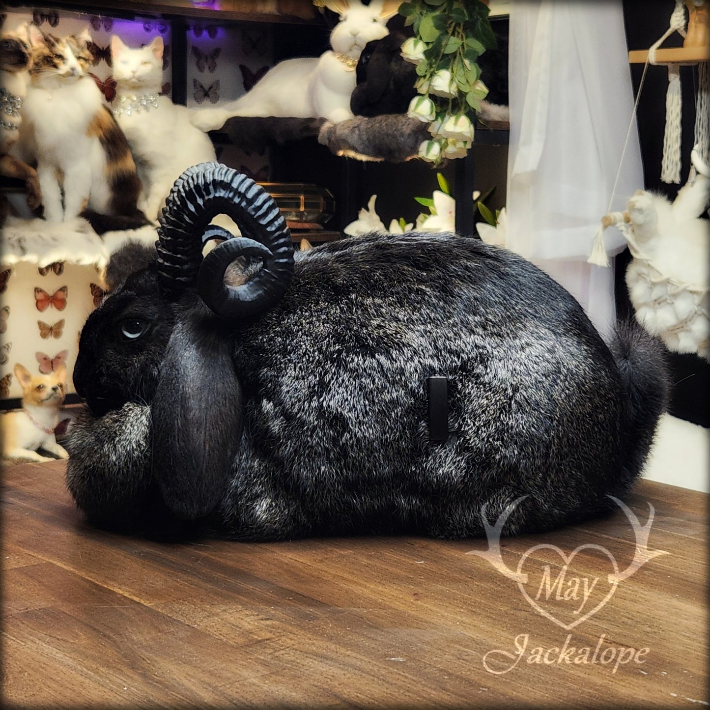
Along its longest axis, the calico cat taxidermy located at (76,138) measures 0.4 m.
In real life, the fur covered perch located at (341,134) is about 0.5 m long.
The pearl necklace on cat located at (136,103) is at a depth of 2.7 m.
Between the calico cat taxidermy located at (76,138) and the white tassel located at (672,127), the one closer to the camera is the white tassel.
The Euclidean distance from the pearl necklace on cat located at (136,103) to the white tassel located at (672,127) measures 1.0 m.
